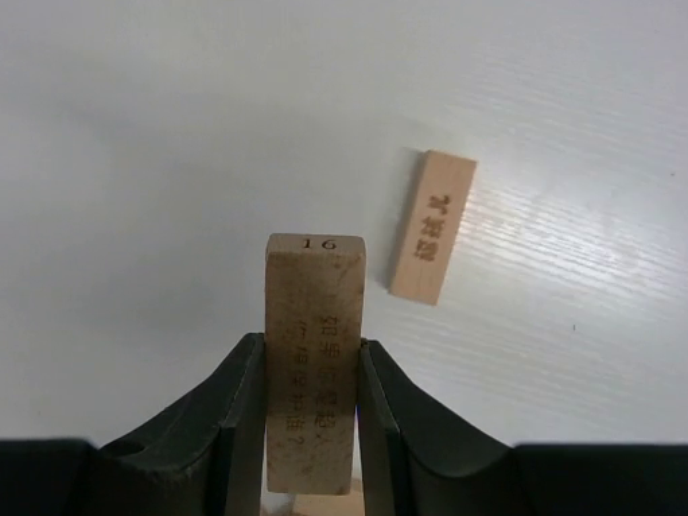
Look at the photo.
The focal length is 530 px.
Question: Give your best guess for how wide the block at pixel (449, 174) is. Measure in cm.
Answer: 2.5 cm

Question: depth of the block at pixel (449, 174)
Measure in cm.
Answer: 26.0 cm

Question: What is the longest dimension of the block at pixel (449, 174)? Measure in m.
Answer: 0.073 m

